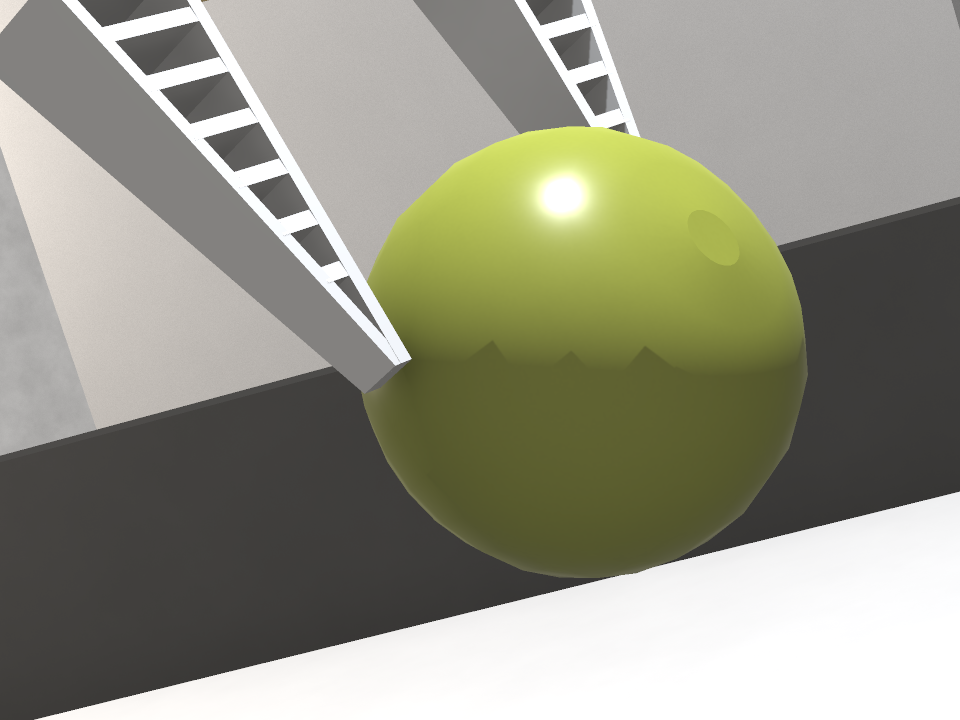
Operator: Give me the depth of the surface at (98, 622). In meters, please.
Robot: 1.72 m
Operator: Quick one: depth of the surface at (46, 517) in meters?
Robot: 1.71 m
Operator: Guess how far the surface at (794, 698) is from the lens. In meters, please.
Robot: 1.37 m
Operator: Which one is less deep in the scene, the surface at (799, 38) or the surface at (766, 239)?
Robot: the surface at (766, 239)
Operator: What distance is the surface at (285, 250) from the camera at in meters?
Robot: 0.54 m
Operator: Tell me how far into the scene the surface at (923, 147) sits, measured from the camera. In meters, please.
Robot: 1.65 m
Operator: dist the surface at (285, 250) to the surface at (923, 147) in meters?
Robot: 1.14 m
